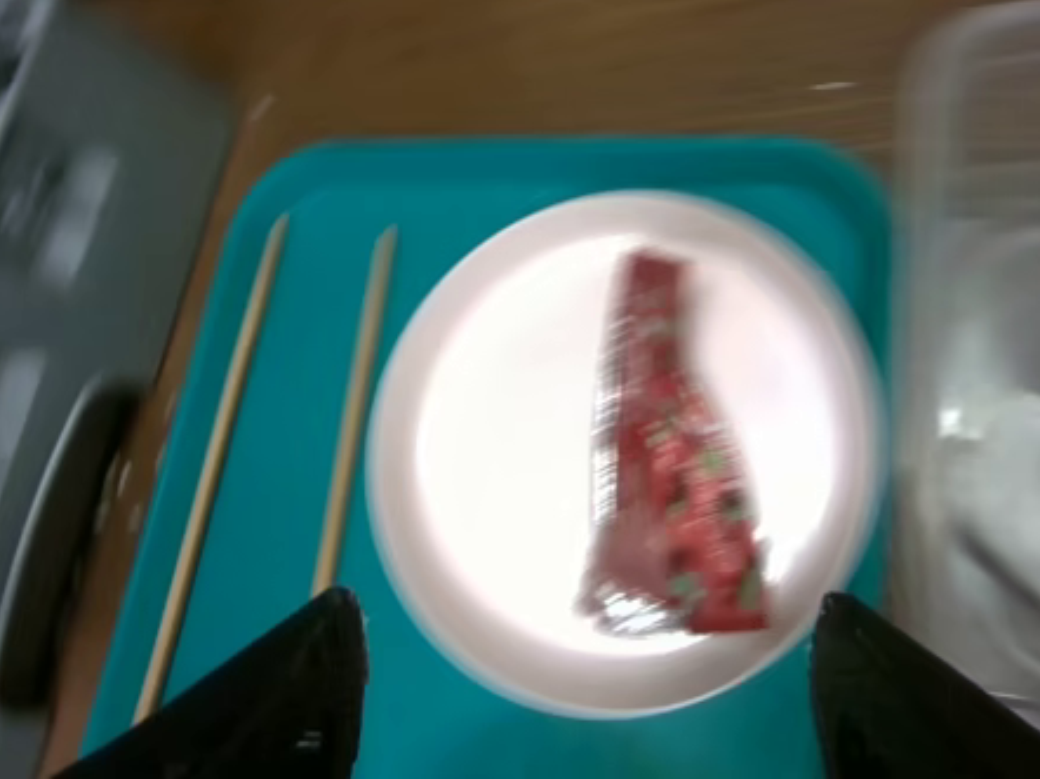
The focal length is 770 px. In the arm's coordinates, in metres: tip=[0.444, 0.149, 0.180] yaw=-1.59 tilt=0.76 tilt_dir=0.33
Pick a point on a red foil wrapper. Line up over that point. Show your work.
Red foil wrapper: at (676, 556)
Where the gripper would land: (743, 595)
Gap right in the picture ≈ -0.022 m
Gap up in the picture ≈ 0.013 m
Picture right, in the arm's axes = (cos(yaw), sin(yaw)) = (cos(-1.59), sin(-1.59)) = (-0.019, -1.000)
Picture up, in the arm's axes = (-sin(yaw), cos(yaw)) = (1.000, -0.019)
Move = gap right × picture right + gap up × picture up = -0.022 × (-0.019, -1.000) + 0.013 × (1.000, -0.019) = (0.013, 0.022) m
New position = tip + move = (0.444, 0.149) + (0.013, 0.022) = (0.457, 0.171) m
Distance to move = √(0.013² + 0.022²) = 0.026 m
Already lined up (within 0.02 m)? 0.026 ≥ 0.02, so no
